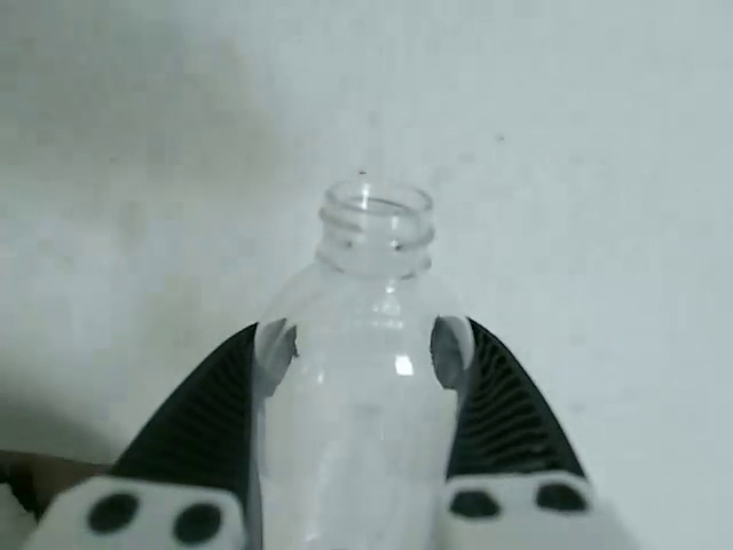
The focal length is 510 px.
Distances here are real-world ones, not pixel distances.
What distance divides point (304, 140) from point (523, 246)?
90mm

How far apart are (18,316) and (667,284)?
24.0 cm

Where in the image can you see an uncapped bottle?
(375, 258)

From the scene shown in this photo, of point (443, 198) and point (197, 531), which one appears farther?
point (443, 198)

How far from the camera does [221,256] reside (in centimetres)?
18.0

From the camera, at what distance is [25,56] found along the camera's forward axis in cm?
15.9

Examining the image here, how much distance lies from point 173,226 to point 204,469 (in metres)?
0.111

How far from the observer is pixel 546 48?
0.181 metres

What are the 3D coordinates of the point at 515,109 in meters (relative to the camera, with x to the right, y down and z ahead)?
(0.049, -0.059, 0.184)

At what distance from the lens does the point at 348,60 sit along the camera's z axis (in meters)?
0.173

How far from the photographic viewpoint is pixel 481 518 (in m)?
0.074

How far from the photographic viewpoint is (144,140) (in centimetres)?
16.9

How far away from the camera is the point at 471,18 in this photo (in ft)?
0.576

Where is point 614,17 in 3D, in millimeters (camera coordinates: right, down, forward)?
(83, -91, 182)

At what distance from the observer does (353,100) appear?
0.576 feet

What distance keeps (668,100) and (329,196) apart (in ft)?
0.427

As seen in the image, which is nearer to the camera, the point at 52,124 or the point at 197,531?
the point at 197,531
